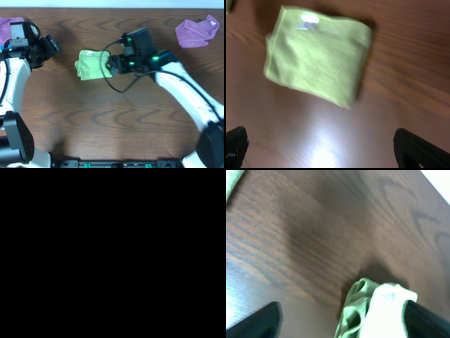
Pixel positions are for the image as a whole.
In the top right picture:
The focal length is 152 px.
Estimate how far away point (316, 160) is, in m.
0.26
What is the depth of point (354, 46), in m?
0.21
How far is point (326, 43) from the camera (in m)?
0.22
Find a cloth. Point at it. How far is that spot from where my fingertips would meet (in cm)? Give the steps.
Where the fingertips would meet: at (318, 138), depth ≈ 9.5 cm
Cloth: at (318, 58), depth ≈ 22.2 cm
Forward = object depth − fingertip depth = 22.2 − 9.5 = 12.7 cm
Right of the fingertips ≈ -0.1 cm
Down from the fingertips ≈ -7.1 cm
Straight-line distance = √(forward² + right² + down²) = √(12.7² + (-0.1)² + (-7.1)²) = 14.6 cm
